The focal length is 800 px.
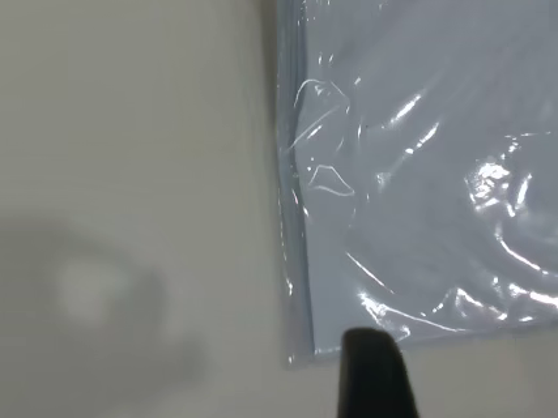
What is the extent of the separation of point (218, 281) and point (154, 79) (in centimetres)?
11.8

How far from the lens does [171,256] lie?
435 millimetres

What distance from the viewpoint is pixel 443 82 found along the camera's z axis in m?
0.49

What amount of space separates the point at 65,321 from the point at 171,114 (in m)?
0.13

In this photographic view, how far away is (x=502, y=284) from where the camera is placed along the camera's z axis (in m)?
0.49

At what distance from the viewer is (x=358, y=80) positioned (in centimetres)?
46.8

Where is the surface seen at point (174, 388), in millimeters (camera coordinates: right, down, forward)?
(-56, 97, 429)

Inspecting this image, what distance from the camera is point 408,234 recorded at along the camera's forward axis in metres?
0.47

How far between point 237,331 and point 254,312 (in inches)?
0.55

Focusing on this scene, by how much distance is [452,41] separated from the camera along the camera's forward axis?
49.0 cm

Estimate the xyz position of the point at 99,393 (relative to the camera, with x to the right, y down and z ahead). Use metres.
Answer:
(-0.094, 0.097, 0.417)

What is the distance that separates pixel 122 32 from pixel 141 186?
0.09 m

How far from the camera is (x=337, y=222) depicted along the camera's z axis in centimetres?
46.2

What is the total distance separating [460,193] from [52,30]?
0.831 feet

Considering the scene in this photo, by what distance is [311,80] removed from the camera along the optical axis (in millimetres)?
459

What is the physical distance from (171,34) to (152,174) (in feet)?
0.27

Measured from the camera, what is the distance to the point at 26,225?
1.356 ft

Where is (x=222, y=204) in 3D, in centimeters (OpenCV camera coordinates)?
(-3.1, -0.3, 44.6)
